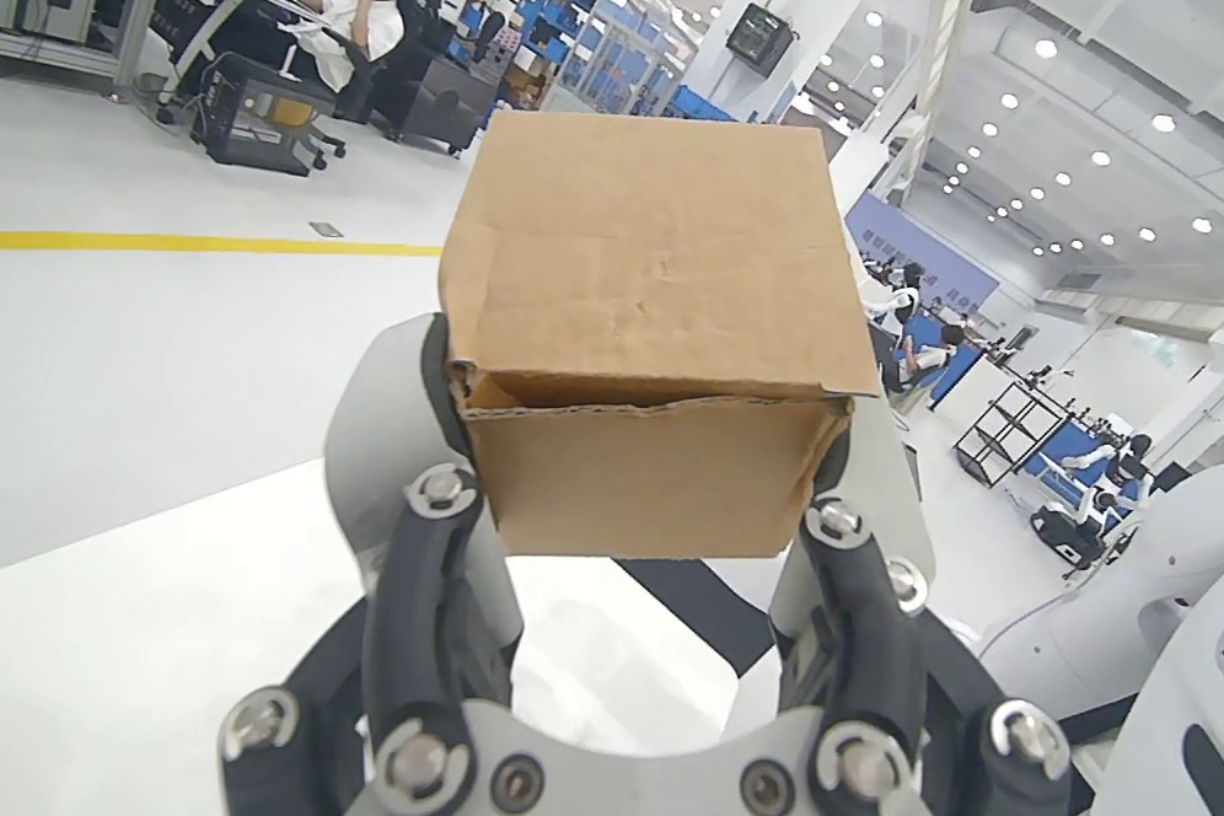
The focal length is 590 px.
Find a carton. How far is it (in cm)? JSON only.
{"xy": [648, 309], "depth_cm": 10.3}
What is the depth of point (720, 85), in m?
7.244
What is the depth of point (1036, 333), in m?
7.401
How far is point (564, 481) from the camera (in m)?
0.116
